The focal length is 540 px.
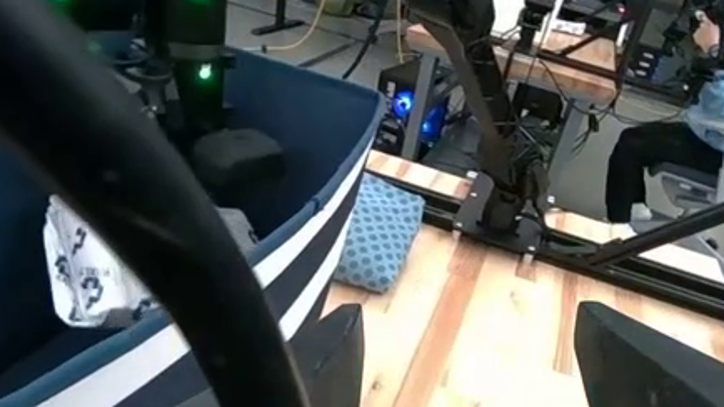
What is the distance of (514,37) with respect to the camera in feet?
6.810

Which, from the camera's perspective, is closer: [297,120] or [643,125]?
[297,120]

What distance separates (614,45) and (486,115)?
193.0 centimetres

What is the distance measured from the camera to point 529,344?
600mm

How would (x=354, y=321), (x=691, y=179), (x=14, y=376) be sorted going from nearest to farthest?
(x=354, y=321) < (x=14, y=376) < (x=691, y=179)

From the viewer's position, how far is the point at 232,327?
0.047 meters

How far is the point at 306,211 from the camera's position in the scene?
27.5cm

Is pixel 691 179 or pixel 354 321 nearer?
pixel 354 321

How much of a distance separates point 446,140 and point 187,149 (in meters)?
2.838

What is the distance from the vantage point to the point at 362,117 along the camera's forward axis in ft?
1.502

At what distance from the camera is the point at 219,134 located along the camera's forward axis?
0.418 meters

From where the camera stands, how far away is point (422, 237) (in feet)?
2.525

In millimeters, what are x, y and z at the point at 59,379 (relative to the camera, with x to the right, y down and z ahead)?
(-91, 54, 171)

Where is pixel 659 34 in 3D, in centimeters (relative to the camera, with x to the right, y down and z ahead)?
(121.1, -69.2, 210.1)

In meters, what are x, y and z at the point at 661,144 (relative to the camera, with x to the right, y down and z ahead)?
(1.228, -0.246, 2.100)

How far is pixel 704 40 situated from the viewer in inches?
74.64

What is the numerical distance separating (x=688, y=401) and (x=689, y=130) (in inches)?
93.19

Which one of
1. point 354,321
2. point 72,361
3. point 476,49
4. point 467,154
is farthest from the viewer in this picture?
point 467,154

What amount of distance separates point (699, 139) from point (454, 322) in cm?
188.3

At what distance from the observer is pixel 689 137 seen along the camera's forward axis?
2.033 m

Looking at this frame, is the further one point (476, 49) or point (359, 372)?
point (476, 49)

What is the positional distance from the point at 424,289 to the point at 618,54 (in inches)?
74.81

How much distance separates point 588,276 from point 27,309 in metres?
0.658
